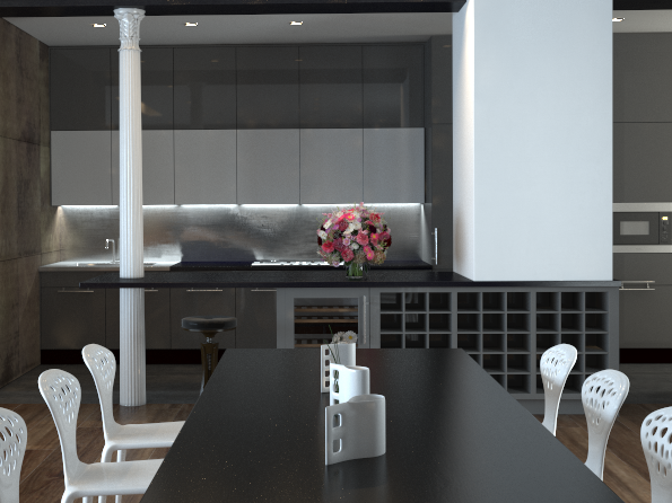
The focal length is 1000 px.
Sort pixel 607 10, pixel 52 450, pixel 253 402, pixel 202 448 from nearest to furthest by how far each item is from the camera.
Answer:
pixel 202 448 → pixel 253 402 → pixel 52 450 → pixel 607 10

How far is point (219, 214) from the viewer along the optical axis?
9.86 meters

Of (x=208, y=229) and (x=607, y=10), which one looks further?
(x=208, y=229)

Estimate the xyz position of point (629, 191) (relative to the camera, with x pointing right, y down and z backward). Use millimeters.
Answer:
(2636, -547, -9168)

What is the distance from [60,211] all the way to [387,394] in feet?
21.9

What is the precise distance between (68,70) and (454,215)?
4089 millimetres

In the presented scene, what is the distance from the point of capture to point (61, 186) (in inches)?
371

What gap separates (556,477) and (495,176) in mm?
4303

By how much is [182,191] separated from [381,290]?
127 inches

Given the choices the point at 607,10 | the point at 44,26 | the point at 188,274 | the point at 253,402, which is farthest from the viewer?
the point at 44,26

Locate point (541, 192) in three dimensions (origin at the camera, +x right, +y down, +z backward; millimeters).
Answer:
(1391, -404, -6880)

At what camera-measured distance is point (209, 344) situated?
6772 mm

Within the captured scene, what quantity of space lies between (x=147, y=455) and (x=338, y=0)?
11.2 ft

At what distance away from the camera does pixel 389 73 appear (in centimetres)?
947

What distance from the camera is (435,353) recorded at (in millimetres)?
4963

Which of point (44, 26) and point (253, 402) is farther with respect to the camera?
point (44, 26)

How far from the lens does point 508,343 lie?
7.27 meters

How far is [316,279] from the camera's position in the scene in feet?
23.3

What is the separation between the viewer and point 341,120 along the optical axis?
948cm

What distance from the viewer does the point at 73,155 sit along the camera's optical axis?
9.43m

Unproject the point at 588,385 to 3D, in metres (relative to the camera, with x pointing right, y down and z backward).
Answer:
(0.97, 0.51, -3.94)

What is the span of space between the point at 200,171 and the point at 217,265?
96 centimetres

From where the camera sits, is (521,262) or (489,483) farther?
(521,262)
